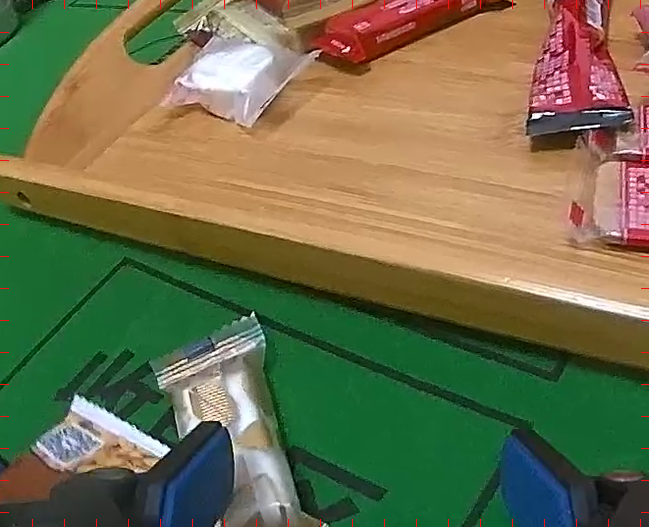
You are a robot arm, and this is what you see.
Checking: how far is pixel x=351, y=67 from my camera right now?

30.6 cm.

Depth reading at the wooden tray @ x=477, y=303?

18.7 cm.

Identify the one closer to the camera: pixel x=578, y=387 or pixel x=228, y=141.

Pixel x=578, y=387.

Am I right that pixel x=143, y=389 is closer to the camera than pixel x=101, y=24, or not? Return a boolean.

True

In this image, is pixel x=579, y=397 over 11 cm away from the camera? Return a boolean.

True

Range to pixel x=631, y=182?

20.8 cm.

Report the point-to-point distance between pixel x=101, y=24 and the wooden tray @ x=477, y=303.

36.9 cm.

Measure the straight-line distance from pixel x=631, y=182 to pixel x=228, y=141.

15.5 cm.

